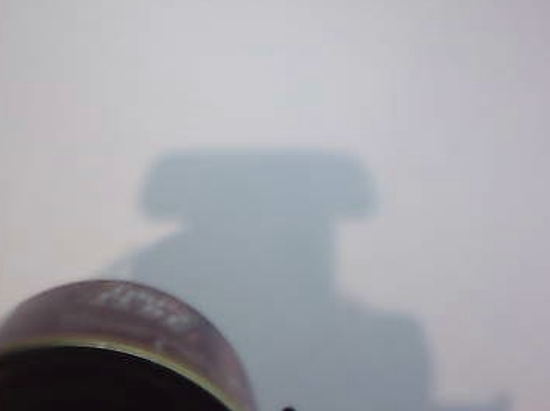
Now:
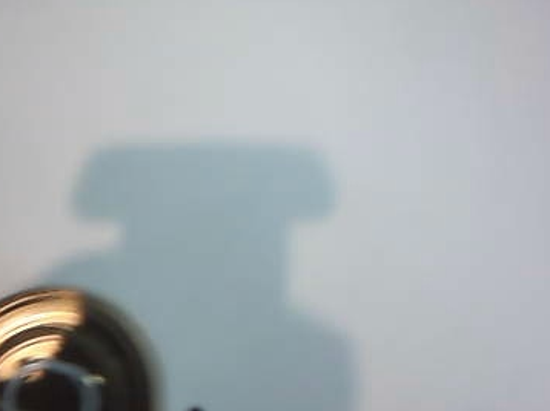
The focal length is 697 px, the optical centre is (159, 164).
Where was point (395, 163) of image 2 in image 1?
[8, 33]
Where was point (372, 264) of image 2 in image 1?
[7, 114]
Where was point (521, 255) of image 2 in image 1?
[116, 74]
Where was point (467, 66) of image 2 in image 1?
out of view
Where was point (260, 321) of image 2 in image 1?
out of view
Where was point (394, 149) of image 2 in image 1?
[4, 23]
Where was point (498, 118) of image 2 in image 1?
out of view
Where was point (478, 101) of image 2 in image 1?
out of view
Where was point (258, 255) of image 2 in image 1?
out of view
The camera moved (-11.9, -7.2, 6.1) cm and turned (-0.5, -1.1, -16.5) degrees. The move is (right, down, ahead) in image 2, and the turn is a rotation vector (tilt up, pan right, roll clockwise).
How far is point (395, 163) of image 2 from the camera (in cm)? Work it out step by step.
Match in image 1: (8, 33)
Lens distortion: small
With the camera's turn undone = (8, 33) rotated by (0.5, 1.1, 16.5) degrees = (66, -8)
Parallax in x = 66 - 395 = -329 px
Pixels from centre = 66 - 159 = -93 px
Depth = (focal length * move right - pixels from centre * move ahead) / parallax = (697 * (-11.9) - (-93) * 6.1) / (-329) = (-8294.3 - (-567.3)) / (-329) = -7727 / (-329) = 23.5 cm
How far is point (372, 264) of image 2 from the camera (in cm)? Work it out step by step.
Match in image 1: (7, 114)
Lens distortion: small
With the camera's turn undone = (7, 114) rotated by (0.5, 1.1, 16.5) degrees = (42, 69)
Parallax in x = 42 - 372 = -330 px
Pixels from centre = 42 - 159 = -117 px
Depth = (focal length * move right - pixels from centre * move ahead) / parallax = (697 * (-11.9) - (-117) * 6.1) / (-330) = (-8294.3 - (-713.7)) / (-330) = -7580.6 / (-330) = 23.0 cm
